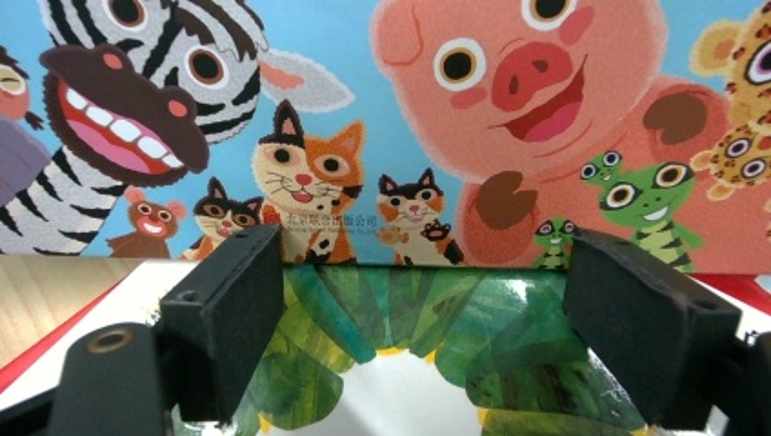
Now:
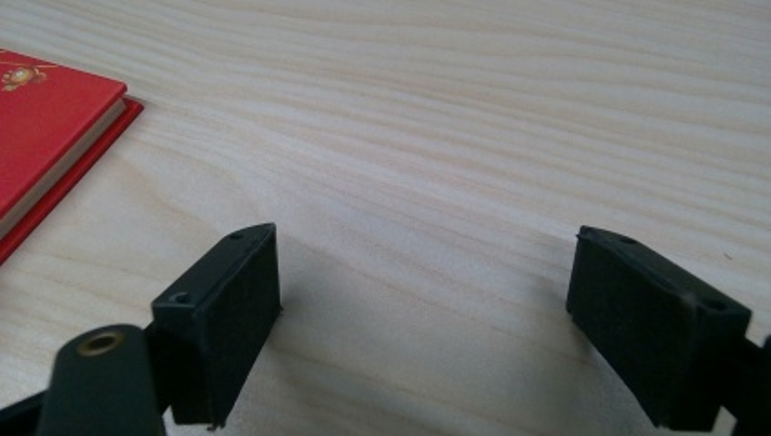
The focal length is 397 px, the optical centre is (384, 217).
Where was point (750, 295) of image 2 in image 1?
out of view
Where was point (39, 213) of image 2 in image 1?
out of view
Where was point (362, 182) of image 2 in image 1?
out of view
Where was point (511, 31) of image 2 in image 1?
out of view
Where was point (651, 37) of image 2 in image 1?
out of view
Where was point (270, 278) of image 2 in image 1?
on the gripper
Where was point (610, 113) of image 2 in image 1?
out of view
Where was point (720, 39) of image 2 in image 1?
out of view
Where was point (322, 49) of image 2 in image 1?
out of view
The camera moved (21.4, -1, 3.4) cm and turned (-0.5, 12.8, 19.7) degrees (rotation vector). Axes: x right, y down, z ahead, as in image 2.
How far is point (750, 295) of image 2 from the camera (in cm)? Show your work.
Same point in image 1: out of view, so can't triangulate
Depth: about 10.4 cm
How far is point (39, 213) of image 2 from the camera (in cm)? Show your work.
Same point in image 1: out of view, so can't triangulate
Depth: about 11.5 cm
